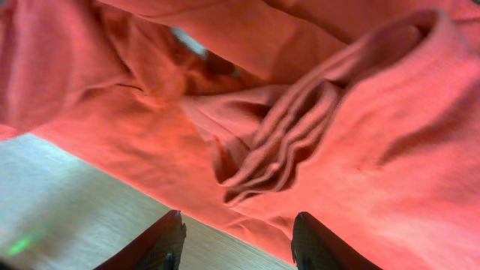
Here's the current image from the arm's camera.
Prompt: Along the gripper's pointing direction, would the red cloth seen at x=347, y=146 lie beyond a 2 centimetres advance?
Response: yes

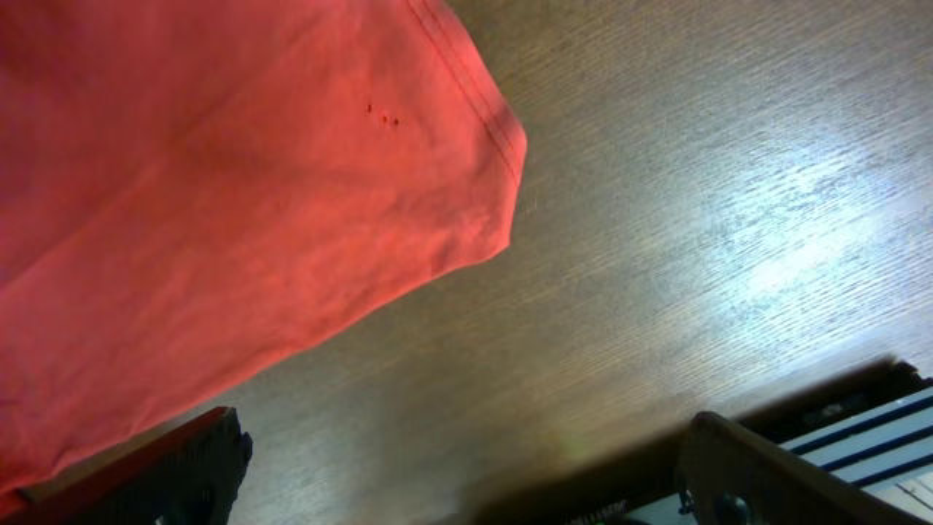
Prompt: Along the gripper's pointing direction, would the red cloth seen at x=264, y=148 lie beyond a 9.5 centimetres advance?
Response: yes

